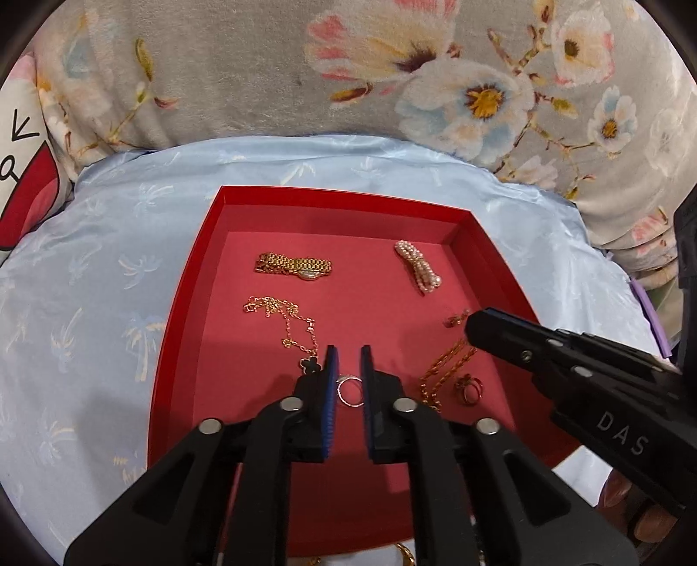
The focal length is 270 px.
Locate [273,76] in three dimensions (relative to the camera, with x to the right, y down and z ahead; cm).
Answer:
(-9.5, -26.0, 25.5)

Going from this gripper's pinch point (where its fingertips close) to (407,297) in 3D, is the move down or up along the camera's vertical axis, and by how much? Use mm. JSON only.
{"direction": "up", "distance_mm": 23}

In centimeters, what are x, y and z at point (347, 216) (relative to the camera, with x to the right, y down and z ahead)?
(-0.1, -6.0, 23.8)

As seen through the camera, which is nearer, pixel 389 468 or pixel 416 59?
pixel 389 468

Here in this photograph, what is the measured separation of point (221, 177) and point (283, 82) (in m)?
0.151

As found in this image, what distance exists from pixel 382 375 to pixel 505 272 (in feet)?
0.553

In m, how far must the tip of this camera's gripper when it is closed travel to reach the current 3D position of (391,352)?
0.063

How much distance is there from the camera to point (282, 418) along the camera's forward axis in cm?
6.9

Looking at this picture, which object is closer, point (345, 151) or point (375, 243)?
point (375, 243)

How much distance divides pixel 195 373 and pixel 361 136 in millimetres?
350

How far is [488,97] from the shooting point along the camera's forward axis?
0.936 ft

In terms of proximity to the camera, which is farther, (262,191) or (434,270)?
(434,270)

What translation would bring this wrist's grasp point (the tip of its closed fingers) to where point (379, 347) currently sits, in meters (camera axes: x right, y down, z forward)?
(0.022, 0.011, 0.054)

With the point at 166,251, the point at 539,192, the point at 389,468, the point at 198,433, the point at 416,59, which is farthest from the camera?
the point at 539,192

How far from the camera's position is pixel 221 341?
160 millimetres

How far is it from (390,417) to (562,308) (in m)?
0.298

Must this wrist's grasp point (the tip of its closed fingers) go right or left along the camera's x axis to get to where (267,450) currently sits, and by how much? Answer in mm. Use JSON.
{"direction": "left", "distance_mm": 20}

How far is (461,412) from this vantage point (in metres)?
0.159

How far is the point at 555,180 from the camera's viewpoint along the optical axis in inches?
15.98

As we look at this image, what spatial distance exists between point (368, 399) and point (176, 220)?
0.246m

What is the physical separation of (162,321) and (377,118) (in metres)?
0.359

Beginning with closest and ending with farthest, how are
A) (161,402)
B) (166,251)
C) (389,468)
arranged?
1. (161,402)
2. (389,468)
3. (166,251)

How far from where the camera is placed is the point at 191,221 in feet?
0.735

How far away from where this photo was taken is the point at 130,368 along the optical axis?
12.9 centimetres

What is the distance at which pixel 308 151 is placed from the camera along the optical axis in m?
0.315

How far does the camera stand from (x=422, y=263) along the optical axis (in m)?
0.232

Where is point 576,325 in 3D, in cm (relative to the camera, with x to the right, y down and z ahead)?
(28.9, 5.4, 24.5)
